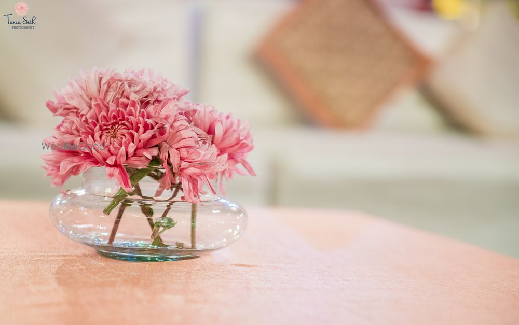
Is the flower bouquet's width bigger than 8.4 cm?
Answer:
Yes.
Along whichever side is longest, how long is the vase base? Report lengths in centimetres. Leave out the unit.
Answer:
8.6
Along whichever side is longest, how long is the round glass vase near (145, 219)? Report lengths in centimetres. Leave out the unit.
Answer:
16.4
